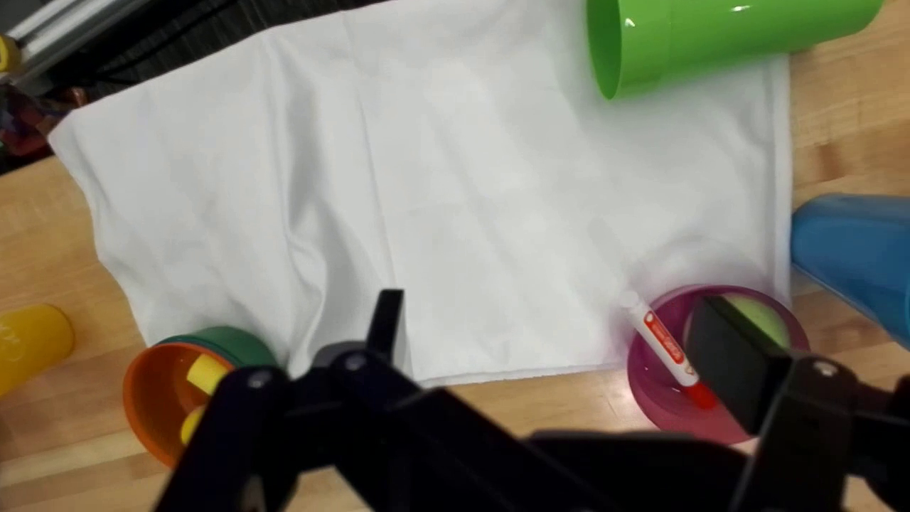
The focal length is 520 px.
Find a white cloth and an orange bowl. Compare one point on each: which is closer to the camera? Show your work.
White cloth: pixel (491, 199), depth ≈ 41.0 cm
Orange bowl: pixel (160, 398), depth ≈ 45.4 cm
Compare the depths: 41.0 < 45.4
Answer: white cloth
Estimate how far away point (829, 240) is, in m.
0.323
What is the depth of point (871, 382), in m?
0.397
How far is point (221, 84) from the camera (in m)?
0.417
